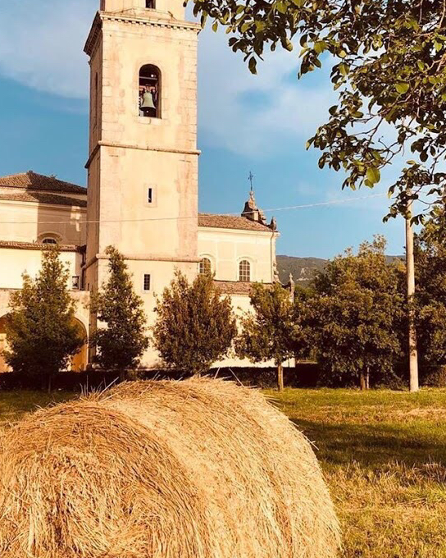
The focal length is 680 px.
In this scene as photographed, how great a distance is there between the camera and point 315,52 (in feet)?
19.5

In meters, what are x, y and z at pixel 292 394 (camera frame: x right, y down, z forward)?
(2.80, 4.63, 27.62)

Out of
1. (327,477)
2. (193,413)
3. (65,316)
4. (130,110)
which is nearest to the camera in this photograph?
(193,413)

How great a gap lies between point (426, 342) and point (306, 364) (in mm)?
8140

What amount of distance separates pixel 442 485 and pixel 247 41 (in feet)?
19.3

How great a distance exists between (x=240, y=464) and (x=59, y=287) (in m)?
26.3

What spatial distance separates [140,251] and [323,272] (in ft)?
71.8

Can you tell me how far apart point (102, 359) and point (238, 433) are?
26657 mm

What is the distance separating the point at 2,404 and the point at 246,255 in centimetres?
3284

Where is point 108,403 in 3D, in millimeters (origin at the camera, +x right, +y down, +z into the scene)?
(-784, 852, 4748)

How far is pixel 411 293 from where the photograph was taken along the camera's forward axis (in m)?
29.7

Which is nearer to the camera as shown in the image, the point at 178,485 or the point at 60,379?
the point at 178,485

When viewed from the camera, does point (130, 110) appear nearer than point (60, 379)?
No

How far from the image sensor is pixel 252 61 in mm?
6670

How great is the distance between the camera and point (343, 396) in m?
26.1

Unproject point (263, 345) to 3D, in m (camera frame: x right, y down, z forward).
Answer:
(1.90, 3.11, 31.95)

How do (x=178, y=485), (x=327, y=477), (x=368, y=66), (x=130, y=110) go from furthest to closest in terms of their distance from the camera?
1. (x=130, y=110)
2. (x=327, y=477)
3. (x=368, y=66)
4. (x=178, y=485)

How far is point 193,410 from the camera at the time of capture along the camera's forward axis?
4988 mm

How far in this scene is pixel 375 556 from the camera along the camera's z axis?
596 centimetres

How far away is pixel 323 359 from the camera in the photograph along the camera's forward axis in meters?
31.9

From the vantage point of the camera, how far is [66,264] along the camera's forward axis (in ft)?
129

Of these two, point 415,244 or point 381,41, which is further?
point 415,244

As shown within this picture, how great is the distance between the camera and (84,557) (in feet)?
14.0
